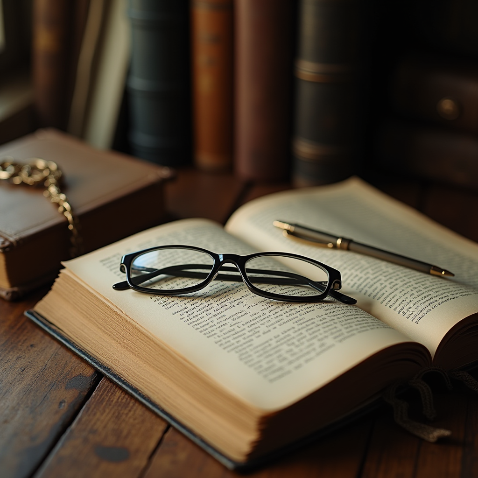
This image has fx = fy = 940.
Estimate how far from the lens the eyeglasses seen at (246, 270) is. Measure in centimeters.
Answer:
Close to 59 cm.
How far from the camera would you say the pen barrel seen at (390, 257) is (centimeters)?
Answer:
62 cm.
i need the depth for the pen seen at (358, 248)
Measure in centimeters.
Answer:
Somewhere near 63 cm.
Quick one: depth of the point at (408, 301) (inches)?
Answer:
The depth is 23 in.
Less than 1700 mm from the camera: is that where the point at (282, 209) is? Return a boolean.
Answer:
True
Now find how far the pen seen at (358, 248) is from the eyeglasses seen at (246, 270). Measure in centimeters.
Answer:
Just about 9 cm.
